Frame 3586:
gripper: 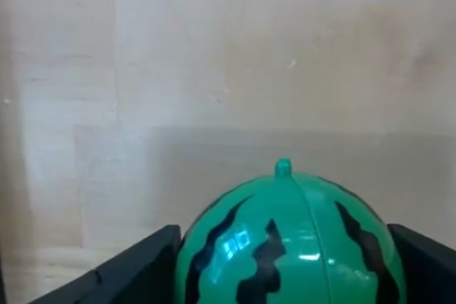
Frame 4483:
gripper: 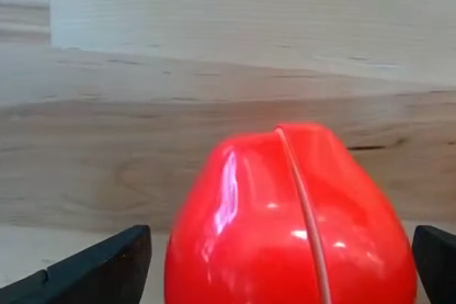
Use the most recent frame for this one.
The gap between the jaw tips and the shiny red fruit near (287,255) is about 3.6 cm.
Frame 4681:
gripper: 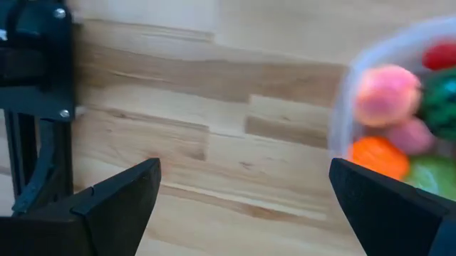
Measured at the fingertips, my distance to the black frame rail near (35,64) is 25.8 cm.
